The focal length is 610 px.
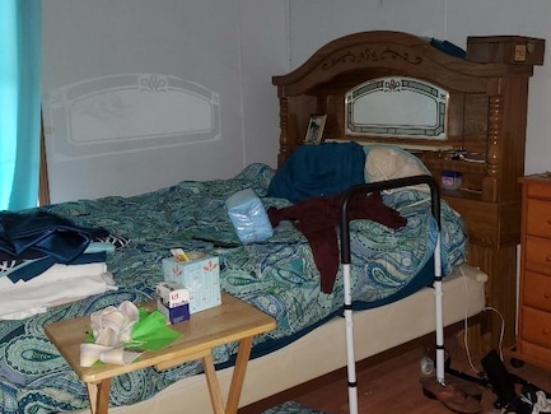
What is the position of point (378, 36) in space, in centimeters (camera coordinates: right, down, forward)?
(55, -92, 324)

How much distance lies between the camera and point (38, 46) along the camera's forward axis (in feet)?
10.8

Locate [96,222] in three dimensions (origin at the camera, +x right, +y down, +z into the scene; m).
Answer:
(-0.83, 0.07, 2.85)

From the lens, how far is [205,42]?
3.99 meters

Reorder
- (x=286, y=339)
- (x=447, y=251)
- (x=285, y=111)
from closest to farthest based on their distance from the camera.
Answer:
(x=286, y=339), (x=447, y=251), (x=285, y=111)

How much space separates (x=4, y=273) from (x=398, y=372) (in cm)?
179

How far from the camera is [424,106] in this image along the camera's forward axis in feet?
10.8

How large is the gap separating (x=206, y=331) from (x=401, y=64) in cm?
213

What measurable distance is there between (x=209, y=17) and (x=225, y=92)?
503 millimetres

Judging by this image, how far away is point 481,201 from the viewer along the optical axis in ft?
9.32

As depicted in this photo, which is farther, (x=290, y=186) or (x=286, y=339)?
(x=290, y=186)

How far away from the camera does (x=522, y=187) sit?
279 centimetres

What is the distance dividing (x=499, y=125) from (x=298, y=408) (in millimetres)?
1532

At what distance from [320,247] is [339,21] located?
2.06 metres

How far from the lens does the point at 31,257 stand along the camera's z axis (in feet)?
6.06

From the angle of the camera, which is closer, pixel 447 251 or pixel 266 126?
pixel 447 251

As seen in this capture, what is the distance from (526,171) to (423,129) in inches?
24.2

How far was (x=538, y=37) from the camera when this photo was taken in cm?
282

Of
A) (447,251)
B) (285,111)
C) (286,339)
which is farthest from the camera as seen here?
(285,111)

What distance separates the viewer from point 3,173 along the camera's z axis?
3325mm

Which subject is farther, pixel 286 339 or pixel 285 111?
pixel 285 111

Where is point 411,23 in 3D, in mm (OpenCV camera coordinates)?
(770, -1036, 3397)

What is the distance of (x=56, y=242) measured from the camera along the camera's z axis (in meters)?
1.89
